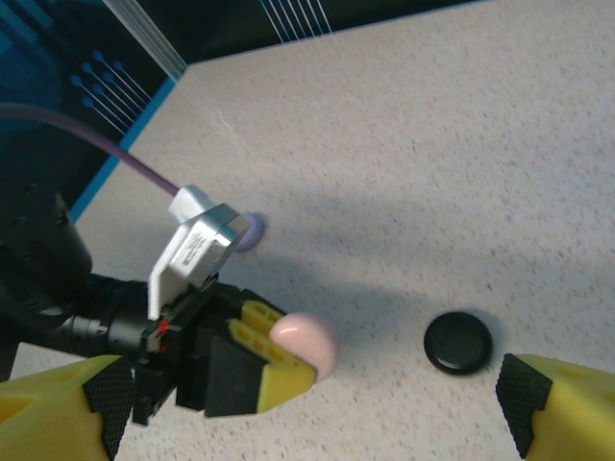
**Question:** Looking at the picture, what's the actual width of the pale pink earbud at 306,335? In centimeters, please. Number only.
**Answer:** 2.9

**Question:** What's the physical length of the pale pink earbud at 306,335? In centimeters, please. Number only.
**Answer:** 4.4

